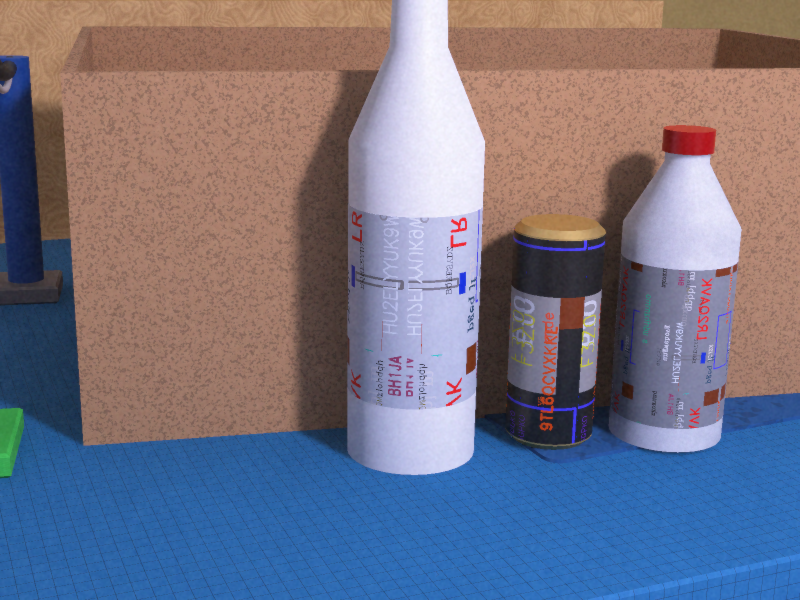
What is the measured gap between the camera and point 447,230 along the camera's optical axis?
0.65m

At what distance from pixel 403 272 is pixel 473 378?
84 millimetres

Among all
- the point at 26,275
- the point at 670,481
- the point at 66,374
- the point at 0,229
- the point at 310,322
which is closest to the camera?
the point at 670,481

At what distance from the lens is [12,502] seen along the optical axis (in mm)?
642

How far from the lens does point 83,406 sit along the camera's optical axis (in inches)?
27.92

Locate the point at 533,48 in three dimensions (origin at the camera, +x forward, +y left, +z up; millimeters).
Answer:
(1113, -124, 234)

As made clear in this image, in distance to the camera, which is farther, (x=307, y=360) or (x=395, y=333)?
(x=307, y=360)

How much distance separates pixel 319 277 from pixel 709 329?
0.23 metres

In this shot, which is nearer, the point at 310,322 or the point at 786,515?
the point at 786,515

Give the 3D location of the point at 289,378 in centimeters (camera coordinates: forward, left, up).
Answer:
(73.3, 6.8, -4.8)

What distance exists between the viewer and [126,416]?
0.72 metres

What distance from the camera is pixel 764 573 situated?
0.59m

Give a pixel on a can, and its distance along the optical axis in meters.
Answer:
(554, 330), 0.691 meters

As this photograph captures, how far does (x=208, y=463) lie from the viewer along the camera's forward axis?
69.4cm

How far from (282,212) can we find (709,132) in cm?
25.0

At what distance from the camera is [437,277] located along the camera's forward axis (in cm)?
65.3

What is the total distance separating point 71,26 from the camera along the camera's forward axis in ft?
3.98

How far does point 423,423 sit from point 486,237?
13.0 centimetres
